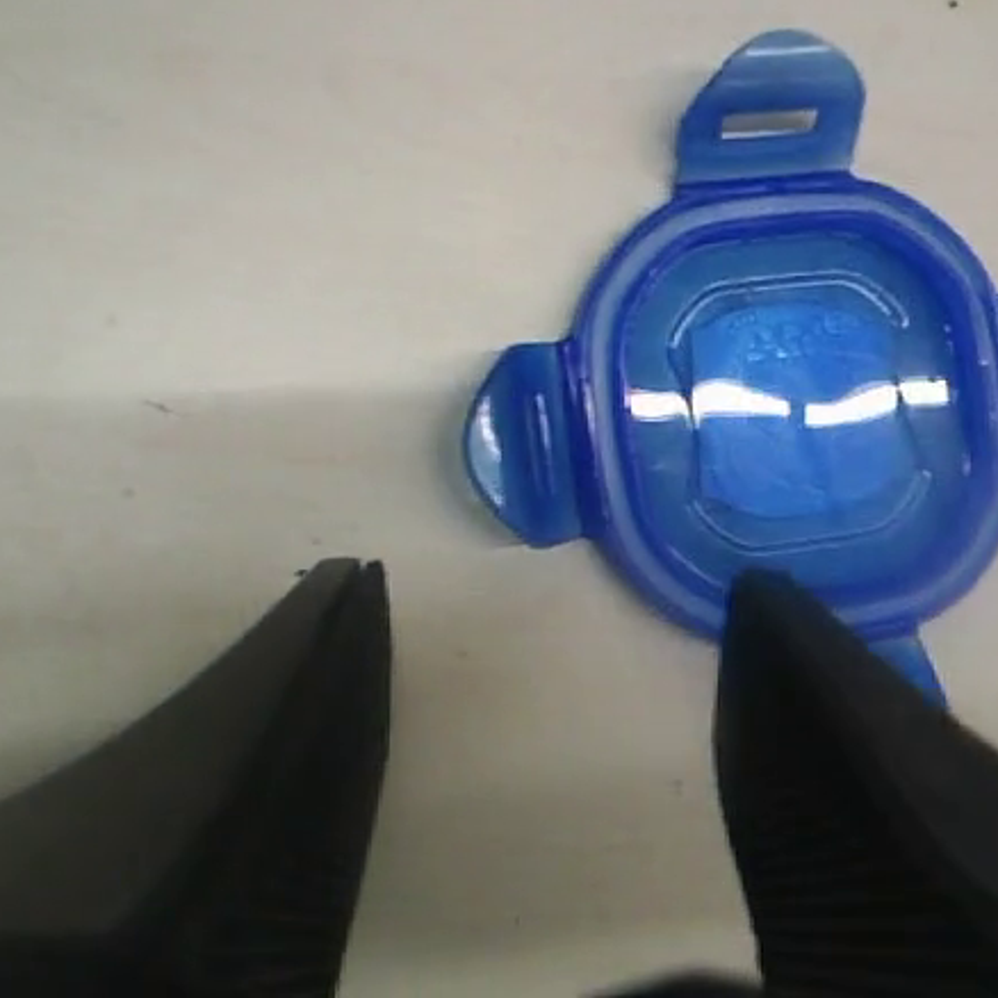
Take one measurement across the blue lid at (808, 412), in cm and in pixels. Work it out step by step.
Actual span ≈ 9.1 cm
Endpoints: (654, 611), (952, 227)
Span in pixels = sqrt((952 - 654)^2 + (611 - 227)^2) = 486 px
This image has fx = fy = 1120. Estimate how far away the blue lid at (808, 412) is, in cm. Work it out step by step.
Distance = focal length * actual span / span in pixels = 1120 * 9.1 / 486 = 21.0 cm
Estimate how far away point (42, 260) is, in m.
0.182
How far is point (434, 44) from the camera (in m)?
0.198
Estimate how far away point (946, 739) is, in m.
0.087
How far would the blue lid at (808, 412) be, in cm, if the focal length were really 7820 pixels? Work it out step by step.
Distance = focal length * actual span / span in pixels = 7820 * 9.1 / 486 = 146.4 cm
